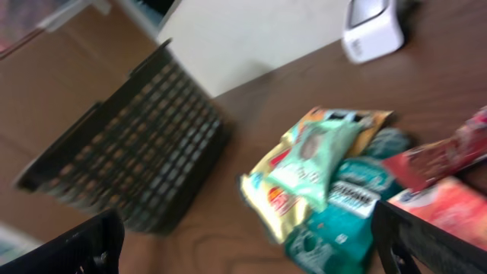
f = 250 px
The red wrapper @ x=434, y=160 is positioned to the gripper's right.
In the pointing direction, the distance still to close between the jaws and the red wrapper @ x=434, y=160 is 4.2 in.
The horizontal offset in the image from the tool tip to the packet @ x=301, y=173 is 2.7 in right.
Moving straight along its axis, the tool tip reaches the level of the packet @ x=301, y=173 after 6.5 in.
